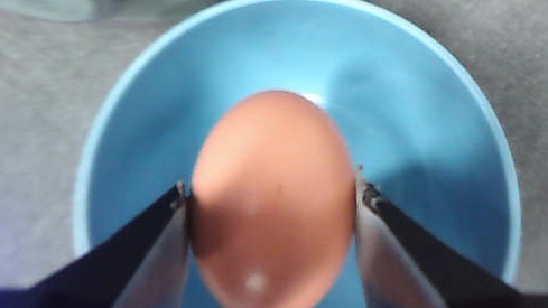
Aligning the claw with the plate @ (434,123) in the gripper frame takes 0.049 meters right and 0.008 meters up.
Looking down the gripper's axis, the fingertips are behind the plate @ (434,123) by 0.039 meters.
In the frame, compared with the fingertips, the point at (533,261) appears lower.
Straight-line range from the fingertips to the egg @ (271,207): 0.014 meters.
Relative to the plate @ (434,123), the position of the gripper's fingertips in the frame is lower.
